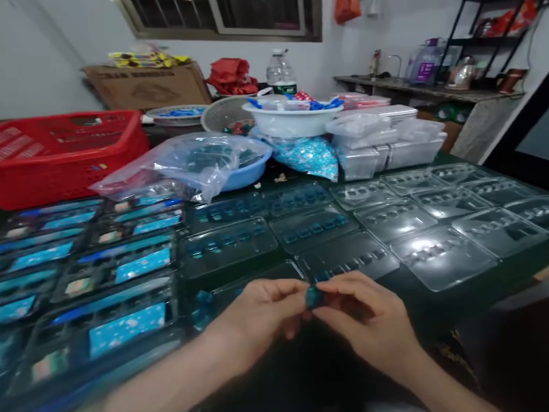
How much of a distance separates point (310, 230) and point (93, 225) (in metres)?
0.45

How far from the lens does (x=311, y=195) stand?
525 millimetres

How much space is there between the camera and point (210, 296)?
0.35 meters

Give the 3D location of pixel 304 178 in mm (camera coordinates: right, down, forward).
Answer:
(84, -104, 591)

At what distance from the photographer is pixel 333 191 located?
1.735 ft

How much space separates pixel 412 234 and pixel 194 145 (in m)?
0.49

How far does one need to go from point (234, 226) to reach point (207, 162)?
178 mm

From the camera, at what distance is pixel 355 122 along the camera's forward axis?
49.7 centimetres

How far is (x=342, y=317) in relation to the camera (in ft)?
0.68

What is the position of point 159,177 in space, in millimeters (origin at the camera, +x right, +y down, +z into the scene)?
(-222, -80, 490)

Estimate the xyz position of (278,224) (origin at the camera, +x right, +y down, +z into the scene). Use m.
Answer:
(0.010, 0.048, 0.458)

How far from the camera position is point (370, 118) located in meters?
0.51

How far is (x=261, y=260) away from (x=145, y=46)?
1.31 m

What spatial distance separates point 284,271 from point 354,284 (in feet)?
0.56

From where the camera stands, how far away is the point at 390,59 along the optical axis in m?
1.46

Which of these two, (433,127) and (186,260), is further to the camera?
(433,127)

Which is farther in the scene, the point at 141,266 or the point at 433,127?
the point at 433,127

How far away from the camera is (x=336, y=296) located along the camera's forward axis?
238 mm

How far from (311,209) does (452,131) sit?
1.37m

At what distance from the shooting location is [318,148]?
55.1cm
